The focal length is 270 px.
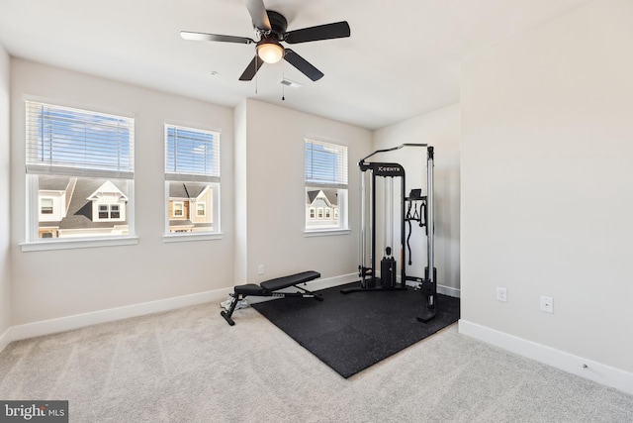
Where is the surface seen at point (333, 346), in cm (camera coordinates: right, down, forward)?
(15, 120, 237)

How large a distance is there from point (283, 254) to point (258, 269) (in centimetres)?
42

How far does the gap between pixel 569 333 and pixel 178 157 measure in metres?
4.28

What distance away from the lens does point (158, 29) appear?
2141mm

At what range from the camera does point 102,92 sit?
2.94 metres

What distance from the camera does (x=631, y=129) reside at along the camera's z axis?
1.75 meters

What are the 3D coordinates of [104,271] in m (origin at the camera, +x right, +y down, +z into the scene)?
(-2.34, 0.67, 2.94)

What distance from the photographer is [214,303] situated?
139 inches

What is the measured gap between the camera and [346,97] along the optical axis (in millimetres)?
3475

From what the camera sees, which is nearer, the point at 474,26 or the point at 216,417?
the point at 216,417

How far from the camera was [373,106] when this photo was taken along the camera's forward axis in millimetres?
3762

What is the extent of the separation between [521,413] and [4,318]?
4.12 metres

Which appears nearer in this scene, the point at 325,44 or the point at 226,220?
the point at 325,44

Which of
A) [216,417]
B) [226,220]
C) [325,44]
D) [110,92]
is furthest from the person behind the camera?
[226,220]

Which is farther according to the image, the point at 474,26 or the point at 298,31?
the point at 474,26

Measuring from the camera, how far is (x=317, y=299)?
3.63 m

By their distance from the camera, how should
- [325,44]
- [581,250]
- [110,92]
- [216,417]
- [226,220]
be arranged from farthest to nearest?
1. [226,220]
2. [110,92]
3. [325,44]
4. [581,250]
5. [216,417]

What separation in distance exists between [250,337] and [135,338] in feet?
3.62

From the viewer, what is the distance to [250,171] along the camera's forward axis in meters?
3.55

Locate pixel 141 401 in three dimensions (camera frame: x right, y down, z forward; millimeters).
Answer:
(-1120, 1218, 1707)

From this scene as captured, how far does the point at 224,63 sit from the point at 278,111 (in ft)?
3.86

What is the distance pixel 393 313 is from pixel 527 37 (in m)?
2.91

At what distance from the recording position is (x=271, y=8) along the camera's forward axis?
6.25ft
